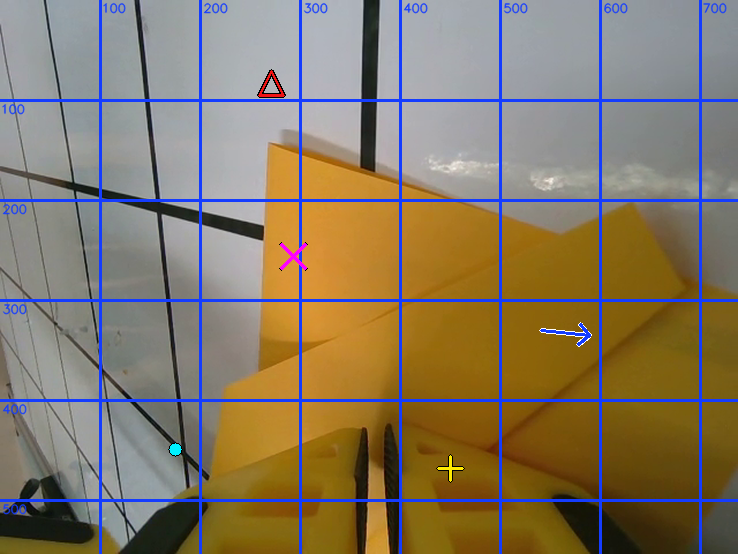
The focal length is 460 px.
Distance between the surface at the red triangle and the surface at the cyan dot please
Roughly 0.158 m.
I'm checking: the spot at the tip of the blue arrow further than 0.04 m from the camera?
Yes.
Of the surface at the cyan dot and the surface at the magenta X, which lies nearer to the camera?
The surface at the magenta X.
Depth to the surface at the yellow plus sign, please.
Roughly 0.072 m.
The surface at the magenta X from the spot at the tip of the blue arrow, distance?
Roughly 0.066 m.
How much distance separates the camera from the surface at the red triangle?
Roughly 0.102 m.
